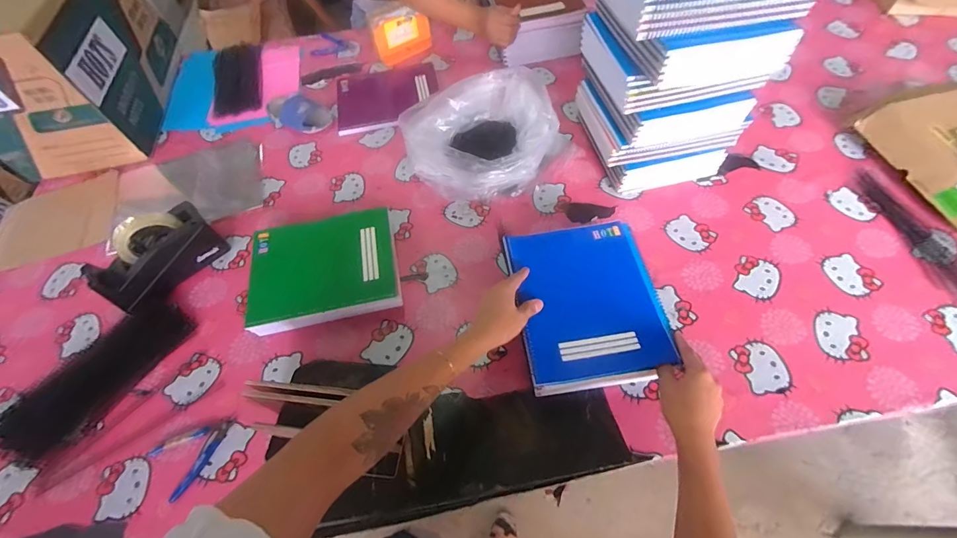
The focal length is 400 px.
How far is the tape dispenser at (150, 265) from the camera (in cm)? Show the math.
Edges: (102, 297), (210, 225)
Real size parallel to the image plane ≈ 22.9 cm
Apparent size = √((210 − 102)² + (297 − 225)²) = 130 px
Depth = focal length × real size / apparent size = 400 × 22.9 / 130 = 70.5 cm
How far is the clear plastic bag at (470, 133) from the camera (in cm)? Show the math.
Edges: (409, 164), (556, 114)
Real size parallel to the image plane ≈ 30.9 cm
Apparent size = √((556 − 409)² + (164 − 114)²) = 155 px
Depth = focal length × real size / apparent size = 400 × 30.9 / 155 = 79.7 cm
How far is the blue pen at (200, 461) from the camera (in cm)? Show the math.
Edges: (223, 419), (169, 502)
Real size parallel to the image plane ≈ 14.5 cm
Apparent size = √((223 − 169)² + (502 − 419)²) = 99 px
Depth = focal length × real size / apparent size = 400 × 14.5 / 99 = 58.6 cm
